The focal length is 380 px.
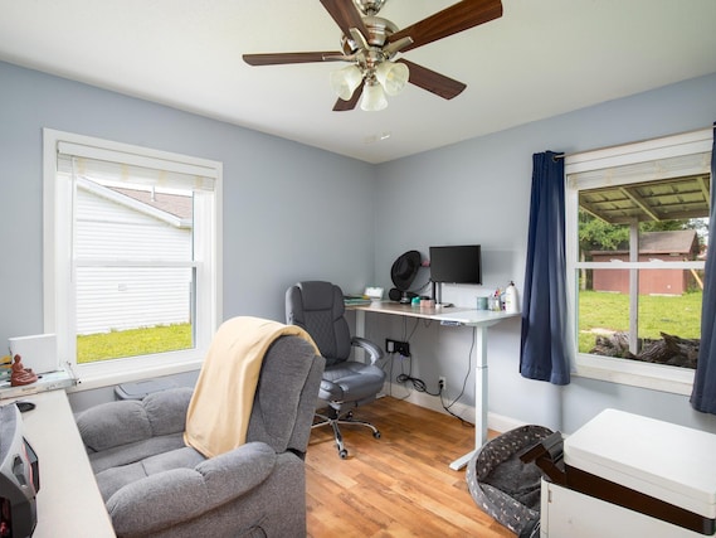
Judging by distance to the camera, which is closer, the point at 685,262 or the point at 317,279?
the point at 685,262

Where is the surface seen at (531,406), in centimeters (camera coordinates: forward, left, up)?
(290, -132, -104)

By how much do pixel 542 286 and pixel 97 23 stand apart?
2930 mm

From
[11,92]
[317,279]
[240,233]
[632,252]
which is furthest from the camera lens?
[317,279]

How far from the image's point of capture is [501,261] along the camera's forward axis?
3.08 m

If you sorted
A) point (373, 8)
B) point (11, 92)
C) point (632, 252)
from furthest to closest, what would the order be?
1. point (632, 252)
2. point (11, 92)
3. point (373, 8)

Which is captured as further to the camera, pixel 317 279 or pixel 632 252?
pixel 317 279

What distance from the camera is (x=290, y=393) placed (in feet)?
4.81

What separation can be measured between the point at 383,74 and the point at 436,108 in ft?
4.44

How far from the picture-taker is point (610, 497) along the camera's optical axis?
1.11 metres

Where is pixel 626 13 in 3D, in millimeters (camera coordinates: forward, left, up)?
(1647, -1157, 1103)

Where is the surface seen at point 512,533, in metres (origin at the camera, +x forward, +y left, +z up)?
(1.85, -0.75, -1.28)

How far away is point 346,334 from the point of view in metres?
3.25

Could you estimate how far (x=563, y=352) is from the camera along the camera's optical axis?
2622 millimetres

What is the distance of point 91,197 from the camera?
2469 mm

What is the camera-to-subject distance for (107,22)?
1.73 meters

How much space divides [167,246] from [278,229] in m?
0.87

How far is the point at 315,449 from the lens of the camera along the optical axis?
8.96 ft

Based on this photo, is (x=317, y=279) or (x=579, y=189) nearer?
(x=579, y=189)

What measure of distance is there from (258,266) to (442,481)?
6.68ft

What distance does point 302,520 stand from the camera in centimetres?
149

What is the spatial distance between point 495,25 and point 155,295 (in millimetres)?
2649

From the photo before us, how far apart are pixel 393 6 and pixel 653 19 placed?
1158mm
